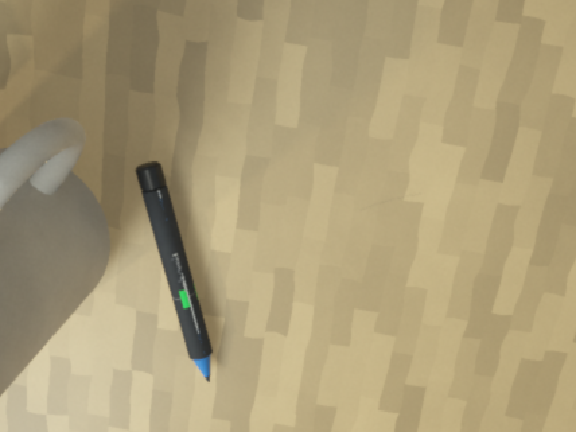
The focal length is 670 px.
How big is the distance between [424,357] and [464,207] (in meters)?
0.07

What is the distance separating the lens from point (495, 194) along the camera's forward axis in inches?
10.26

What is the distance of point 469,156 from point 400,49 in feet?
0.16

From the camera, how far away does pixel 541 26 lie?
239mm

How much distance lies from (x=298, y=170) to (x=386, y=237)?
4.6 cm

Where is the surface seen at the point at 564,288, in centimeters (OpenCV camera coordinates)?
(11.6, 3.0, 27.0)

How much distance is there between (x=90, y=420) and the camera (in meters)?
0.31

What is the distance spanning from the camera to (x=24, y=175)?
0.20m

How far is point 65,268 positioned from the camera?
24.1 cm

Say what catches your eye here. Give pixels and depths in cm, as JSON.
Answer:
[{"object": "pen", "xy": [175, 264], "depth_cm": 27.3}]

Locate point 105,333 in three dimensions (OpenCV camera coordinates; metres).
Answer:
(-0.080, 0.051, 0.298)

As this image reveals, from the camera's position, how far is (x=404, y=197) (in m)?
0.27

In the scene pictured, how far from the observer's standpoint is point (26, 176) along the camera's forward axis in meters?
0.20

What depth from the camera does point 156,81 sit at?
26.0 cm
